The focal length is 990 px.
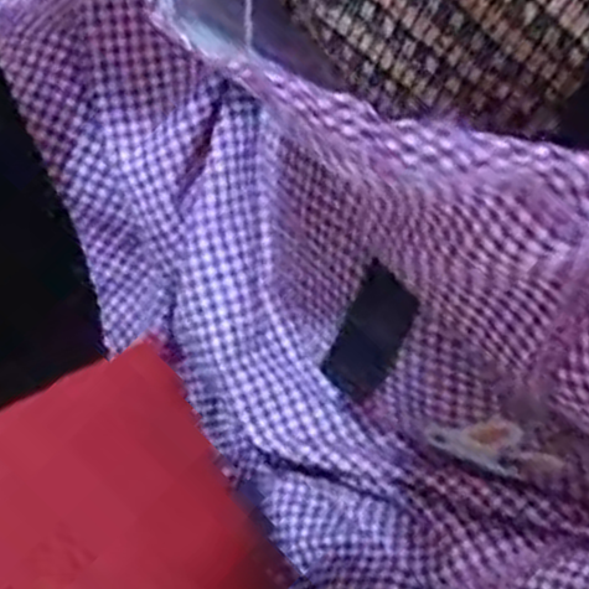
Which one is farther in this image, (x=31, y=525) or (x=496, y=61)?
(x=31, y=525)

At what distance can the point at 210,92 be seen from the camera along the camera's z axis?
44.6 centimetres

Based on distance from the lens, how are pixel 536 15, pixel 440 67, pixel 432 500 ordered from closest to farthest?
1. pixel 536 15
2. pixel 440 67
3. pixel 432 500

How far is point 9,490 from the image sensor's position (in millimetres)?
313

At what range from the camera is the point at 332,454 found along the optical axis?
0.445 meters

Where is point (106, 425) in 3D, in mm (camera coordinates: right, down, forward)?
(-67, 46, 344)

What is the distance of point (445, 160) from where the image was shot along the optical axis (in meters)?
0.244

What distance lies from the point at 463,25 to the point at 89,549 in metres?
0.201

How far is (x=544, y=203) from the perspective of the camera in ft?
0.804

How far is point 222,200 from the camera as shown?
1.489ft

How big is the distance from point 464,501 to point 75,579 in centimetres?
17.8

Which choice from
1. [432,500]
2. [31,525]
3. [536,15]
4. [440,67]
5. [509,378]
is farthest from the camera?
[432,500]

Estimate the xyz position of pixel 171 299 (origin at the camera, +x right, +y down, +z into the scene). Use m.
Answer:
(-0.060, 0.003, 0.483)

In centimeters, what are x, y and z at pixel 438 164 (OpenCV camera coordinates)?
(3.5, -3.2, 24.6)

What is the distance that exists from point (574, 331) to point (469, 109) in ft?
0.232

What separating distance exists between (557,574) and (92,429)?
8.08 inches

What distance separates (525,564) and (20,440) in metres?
0.217

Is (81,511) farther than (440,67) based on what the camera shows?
Yes

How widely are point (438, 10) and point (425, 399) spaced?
0.185 m

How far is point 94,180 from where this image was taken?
1.533 ft

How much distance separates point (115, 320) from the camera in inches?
20.13

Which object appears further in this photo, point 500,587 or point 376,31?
point 500,587

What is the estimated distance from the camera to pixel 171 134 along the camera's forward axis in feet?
1.486
